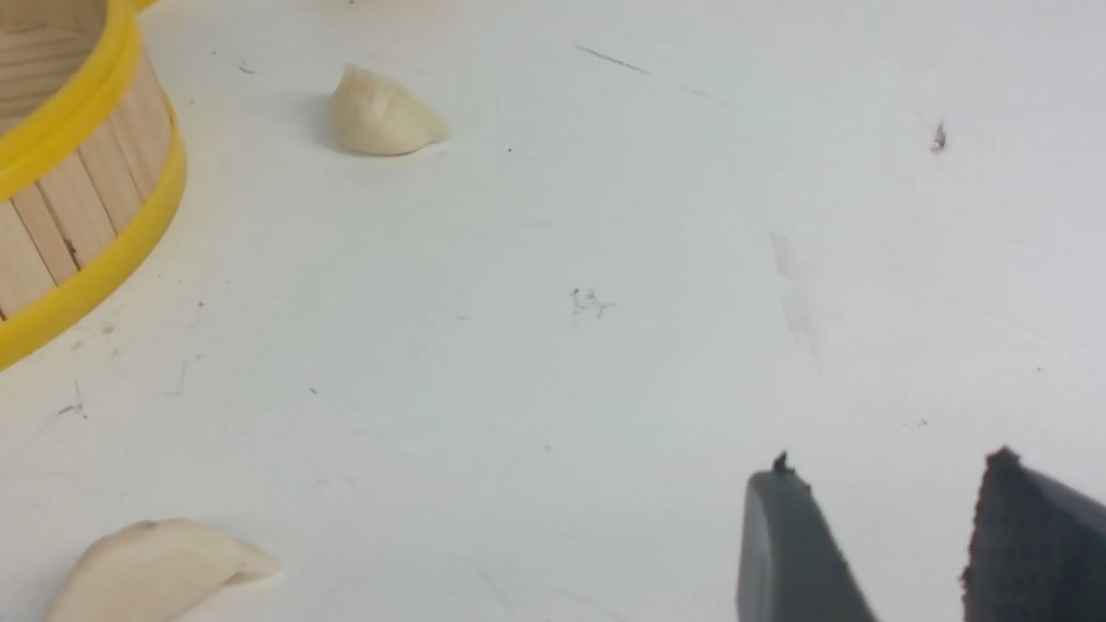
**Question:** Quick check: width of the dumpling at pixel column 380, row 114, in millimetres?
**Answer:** Something like 29 millimetres.

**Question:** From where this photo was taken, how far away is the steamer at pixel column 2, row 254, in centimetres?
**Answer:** I'd say 30.2 centimetres.

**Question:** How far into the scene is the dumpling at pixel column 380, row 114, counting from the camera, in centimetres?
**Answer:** It's about 37.7 centimetres away.

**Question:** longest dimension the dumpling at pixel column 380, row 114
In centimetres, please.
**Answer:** Roughly 4.7 centimetres.

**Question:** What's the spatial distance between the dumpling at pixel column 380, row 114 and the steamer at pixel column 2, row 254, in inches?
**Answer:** 5.6 inches or so.

